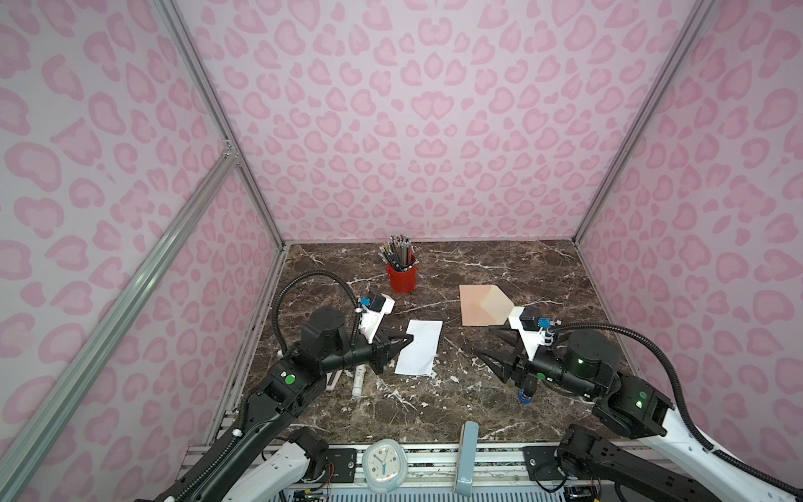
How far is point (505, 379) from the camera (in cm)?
57.2
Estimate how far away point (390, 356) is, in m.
0.62
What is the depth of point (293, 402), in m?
0.48
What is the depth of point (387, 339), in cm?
58.0
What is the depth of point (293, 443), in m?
0.65
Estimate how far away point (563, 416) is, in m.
0.82
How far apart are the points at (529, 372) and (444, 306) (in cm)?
49.4
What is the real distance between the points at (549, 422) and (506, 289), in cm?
42.4
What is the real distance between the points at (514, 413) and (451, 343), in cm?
25.0
